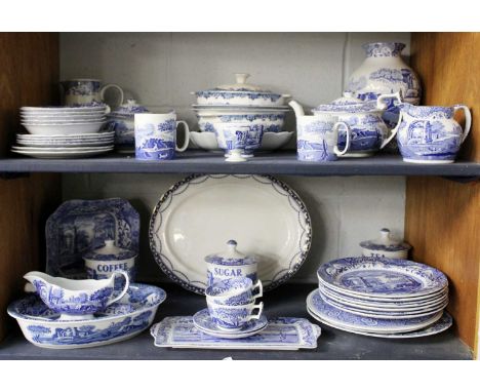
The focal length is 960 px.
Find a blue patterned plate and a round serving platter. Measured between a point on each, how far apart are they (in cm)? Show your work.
Blue patterned plate: pixel (363, 320), depth ≈ 194.0 cm
Round serving platter: pixel (227, 220), depth ≈ 223.0 cm
Offset across the image ≈ 34.2 cm
Depth offset = 223.0 - 194.0 = 29.0 cm
Distance = √(offset across the image² + depth offset²) = √(34.2² + 29.0²) = 44.8 cm
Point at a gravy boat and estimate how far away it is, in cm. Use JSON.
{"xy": [76, 294], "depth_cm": 191.1}
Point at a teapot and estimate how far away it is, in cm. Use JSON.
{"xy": [358, 121], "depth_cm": 196.0}
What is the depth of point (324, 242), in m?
2.30
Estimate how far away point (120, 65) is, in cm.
223.3
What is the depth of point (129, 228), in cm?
222.2
